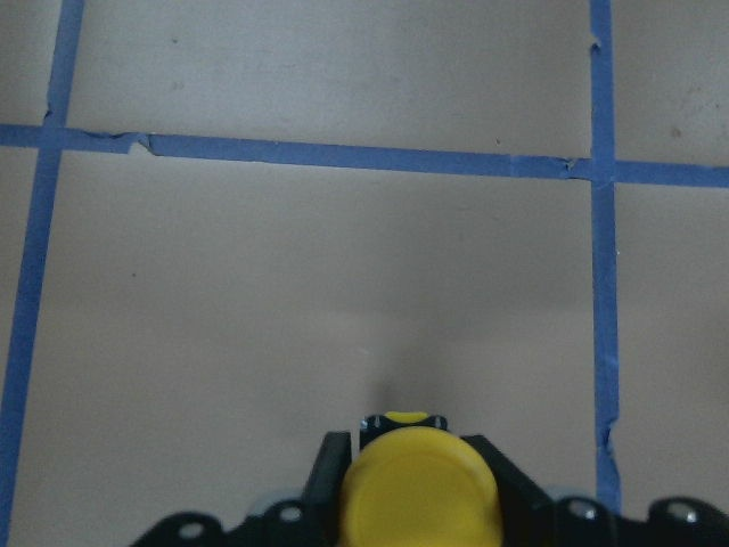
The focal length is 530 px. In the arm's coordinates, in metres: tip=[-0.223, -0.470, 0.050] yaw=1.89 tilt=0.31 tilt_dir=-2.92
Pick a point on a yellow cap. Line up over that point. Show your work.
Yellow cap: at (418, 490)
Going straight down, the gripper lands at: (405, 464)
Offset right in the image ≈ 0.001 m
Offset up in the image ≈ -0.003 m
Image right, in the arm's axes = (cos(yaw), sin(yaw)) = (cos(1.89), sin(1.89)) = (-0.314, 0.949)
Image up, in the arm's axes = (-sin(yaw), cos(yaw)) = (-0.949, -0.314)
Move = offset right × image right + offset up × image up = 0.001 × (-0.314, 0.949) + (-0.003) × (-0.949, -0.314) = (0.003, 0.002) m
Goal = tip + move = (-0.223, -0.470) + (0.003, 0.002) = (-0.220, -0.468) m
Length of the move = √(0.003² + 0.002²) = 0.004 m
Lined up already (within 0.02 m)? 0.004 < 0.02, so yes
